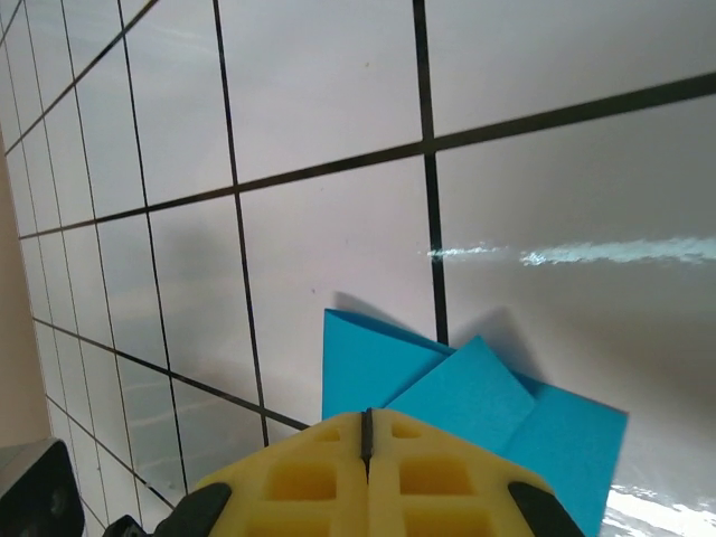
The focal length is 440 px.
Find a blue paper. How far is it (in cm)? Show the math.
Pixel: (478, 399)
Opposite edges: (432, 370), (499, 447)
Apparent size = √((499 − 432)² + (447 − 370)²) = 102 px
True size ≈ 2.7 cm
Depth = focal length × true size ÷ apparent size = 440 × 2.7 ÷ 102 = 11.6 cm
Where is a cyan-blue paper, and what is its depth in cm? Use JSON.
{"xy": [567, 441], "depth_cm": 10.6}
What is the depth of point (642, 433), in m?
0.095
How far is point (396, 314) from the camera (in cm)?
13.8
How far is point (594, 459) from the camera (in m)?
0.102
